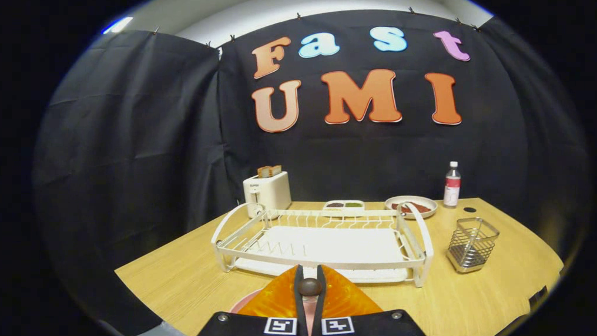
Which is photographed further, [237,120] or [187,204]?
[237,120]

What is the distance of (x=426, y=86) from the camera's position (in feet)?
2.174

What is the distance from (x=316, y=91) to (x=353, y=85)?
7.06 inches

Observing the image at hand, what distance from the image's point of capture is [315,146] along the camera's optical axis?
0.893 m

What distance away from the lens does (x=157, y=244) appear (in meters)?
0.620

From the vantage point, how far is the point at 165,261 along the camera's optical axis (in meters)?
0.337

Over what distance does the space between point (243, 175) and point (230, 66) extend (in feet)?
2.573

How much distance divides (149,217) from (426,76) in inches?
56.45

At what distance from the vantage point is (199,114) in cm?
88.4

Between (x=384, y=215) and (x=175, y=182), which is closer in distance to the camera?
(x=384, y=215)

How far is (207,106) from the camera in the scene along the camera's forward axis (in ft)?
3.037

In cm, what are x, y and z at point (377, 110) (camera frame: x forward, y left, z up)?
(76.9, -34.2, 30.3)

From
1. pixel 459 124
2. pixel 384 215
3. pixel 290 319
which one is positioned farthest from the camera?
pixel 459 124

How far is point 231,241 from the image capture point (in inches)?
13.56

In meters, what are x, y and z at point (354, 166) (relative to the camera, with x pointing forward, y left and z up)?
(0.835, -0.247, 0.010)

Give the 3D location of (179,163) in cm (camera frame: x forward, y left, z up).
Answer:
(78.9, 56.3, 3.9)

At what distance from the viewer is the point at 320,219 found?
57.4 centimetres

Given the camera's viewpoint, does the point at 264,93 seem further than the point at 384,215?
Yes

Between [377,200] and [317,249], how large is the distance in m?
0.525

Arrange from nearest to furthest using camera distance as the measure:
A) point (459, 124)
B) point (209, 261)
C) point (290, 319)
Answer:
point (290, 319) < point (209, 261) < point (459, 124)

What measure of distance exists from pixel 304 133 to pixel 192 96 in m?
0.634

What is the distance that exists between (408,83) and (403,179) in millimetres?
514

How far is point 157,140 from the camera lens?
26.55 inches
